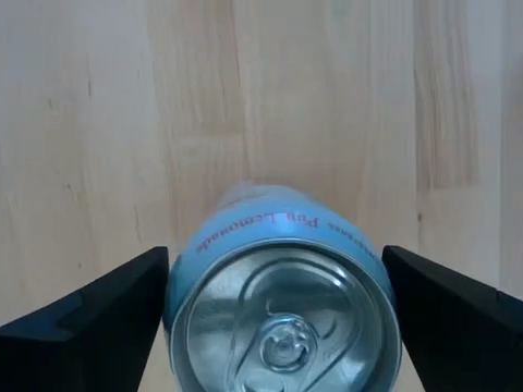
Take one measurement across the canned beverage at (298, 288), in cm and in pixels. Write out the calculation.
Actual span ≈ 5.7 cm
Edge pixels: (168, 288), (390, 288)
Apparent span = 390 − 168 = 222 px
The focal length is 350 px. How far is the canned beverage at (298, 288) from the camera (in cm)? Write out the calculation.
Depth = focal length × actual span ÷ apparent span = 350 × 5.7 ÷ 222 = 9.0 cm
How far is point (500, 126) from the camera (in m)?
0.192
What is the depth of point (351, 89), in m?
0.191
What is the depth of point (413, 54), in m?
0.187
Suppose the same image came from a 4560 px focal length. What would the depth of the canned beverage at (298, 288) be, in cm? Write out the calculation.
Depth = focal length × actual span ÷ apparent span = 4560 × 5.7 ÷ 222 = 117.1 cm
